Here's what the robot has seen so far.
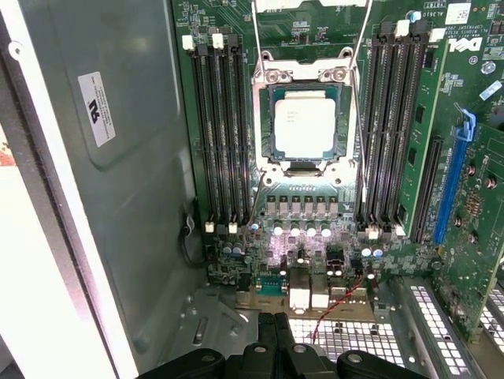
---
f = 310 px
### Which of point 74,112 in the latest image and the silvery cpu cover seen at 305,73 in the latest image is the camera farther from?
silvery cpu cover seen at 305,73 in the latest image

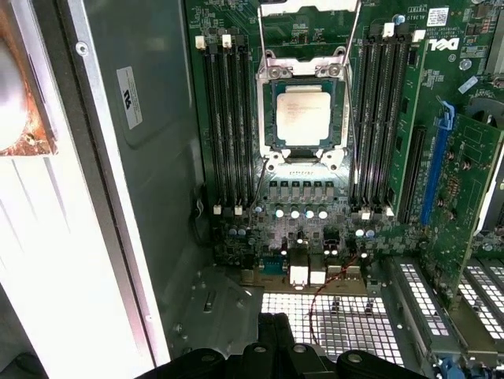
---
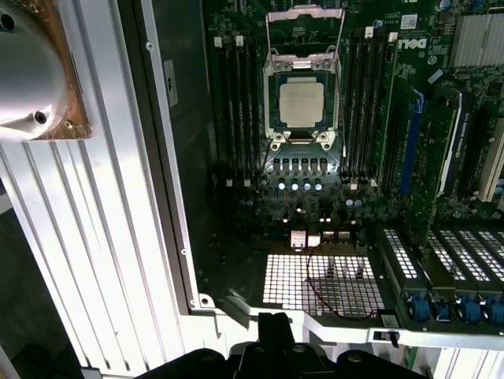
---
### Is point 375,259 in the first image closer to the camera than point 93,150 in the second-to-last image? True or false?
false

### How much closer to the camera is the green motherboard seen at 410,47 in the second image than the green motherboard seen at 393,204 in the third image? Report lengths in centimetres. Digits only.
13.1

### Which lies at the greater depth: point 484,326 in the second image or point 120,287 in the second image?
point 484,326 in the second image

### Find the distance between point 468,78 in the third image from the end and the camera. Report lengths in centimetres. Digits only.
20.9

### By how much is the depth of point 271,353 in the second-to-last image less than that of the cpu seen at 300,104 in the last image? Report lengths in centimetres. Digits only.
20.9

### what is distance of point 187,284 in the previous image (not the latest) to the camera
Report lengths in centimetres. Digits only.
25.6

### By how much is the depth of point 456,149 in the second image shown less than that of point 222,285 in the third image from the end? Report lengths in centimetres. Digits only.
8.4

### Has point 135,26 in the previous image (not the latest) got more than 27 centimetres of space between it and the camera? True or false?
false

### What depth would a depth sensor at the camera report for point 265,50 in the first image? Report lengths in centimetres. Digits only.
21.7

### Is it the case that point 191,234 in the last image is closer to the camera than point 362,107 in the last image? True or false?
true

